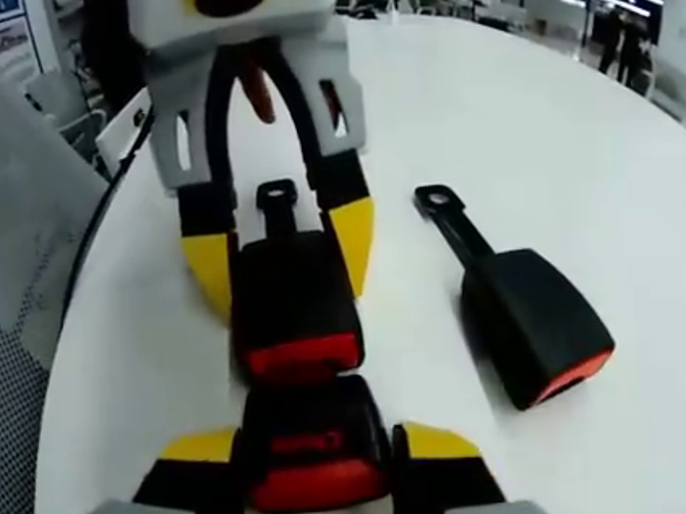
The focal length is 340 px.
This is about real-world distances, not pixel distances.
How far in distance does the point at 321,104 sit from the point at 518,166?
205 millimetres

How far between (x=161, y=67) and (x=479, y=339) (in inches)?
7.38

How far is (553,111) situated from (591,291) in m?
0.351

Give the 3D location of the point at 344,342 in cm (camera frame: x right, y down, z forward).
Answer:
(0.1, 3.1, 12.2)

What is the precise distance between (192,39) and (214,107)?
0.134 feet

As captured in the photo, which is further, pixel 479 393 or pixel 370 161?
pixel 370 161

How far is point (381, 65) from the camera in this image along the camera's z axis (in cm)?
50.4

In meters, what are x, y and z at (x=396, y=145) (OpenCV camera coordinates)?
(0.048, -0.098, 0.285)

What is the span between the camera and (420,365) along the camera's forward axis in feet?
0.468

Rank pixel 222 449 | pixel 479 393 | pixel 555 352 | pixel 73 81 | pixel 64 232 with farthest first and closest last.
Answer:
pixel 73 81
pixel 64 232
pixel 479 393
pixel 555 352
pixel 222 449

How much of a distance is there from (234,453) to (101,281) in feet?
0.548

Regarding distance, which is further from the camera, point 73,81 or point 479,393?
point 73,81

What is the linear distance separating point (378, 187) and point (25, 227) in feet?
0.863

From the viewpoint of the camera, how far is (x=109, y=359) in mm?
144

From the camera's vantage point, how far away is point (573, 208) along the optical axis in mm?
224

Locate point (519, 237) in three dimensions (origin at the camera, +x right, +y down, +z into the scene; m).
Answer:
(0.114, -0.014, 0.200)

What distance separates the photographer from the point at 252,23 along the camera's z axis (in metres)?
0.095

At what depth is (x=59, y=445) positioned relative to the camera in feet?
0.345

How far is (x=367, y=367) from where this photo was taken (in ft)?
0.469

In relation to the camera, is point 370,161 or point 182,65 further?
point 370,161

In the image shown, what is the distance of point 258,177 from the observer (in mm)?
255

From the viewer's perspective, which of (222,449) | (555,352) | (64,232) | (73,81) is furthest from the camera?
(73,81)

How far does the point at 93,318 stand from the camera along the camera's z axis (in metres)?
0.162
